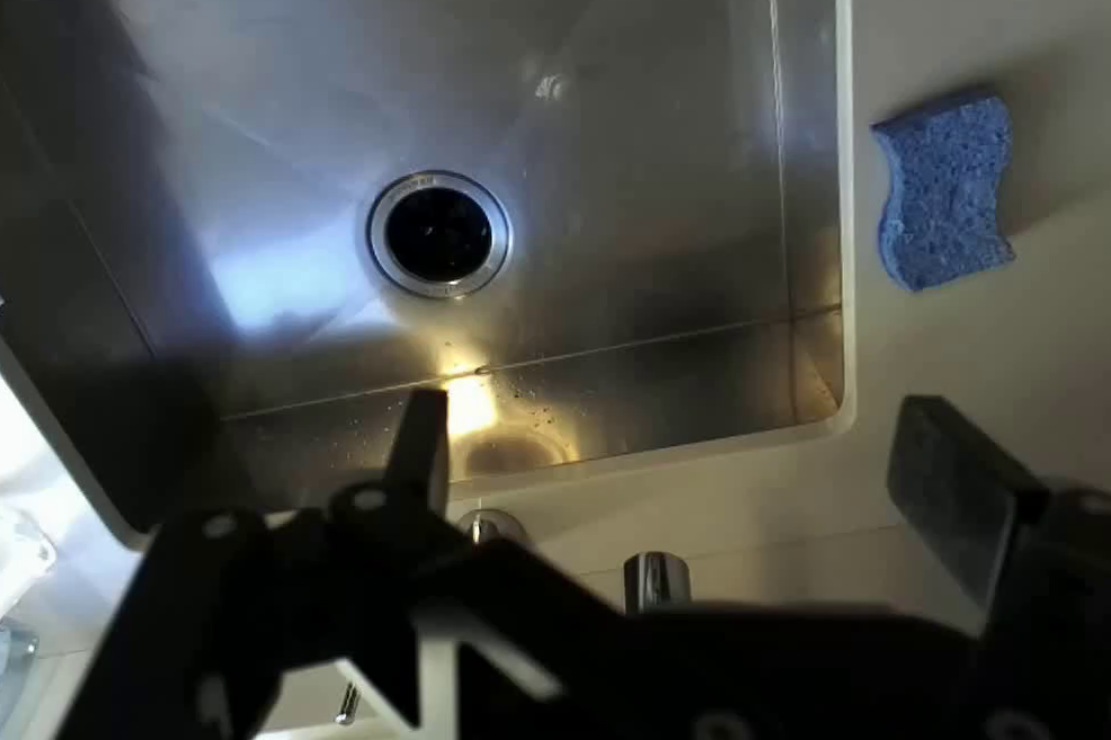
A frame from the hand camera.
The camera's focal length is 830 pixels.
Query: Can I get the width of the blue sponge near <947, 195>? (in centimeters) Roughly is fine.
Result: 6 cm
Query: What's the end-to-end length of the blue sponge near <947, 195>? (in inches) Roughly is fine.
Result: 4 in
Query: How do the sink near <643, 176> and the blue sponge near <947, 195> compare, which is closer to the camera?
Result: The blue sponge
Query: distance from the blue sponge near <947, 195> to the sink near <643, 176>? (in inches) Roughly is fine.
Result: 10 in
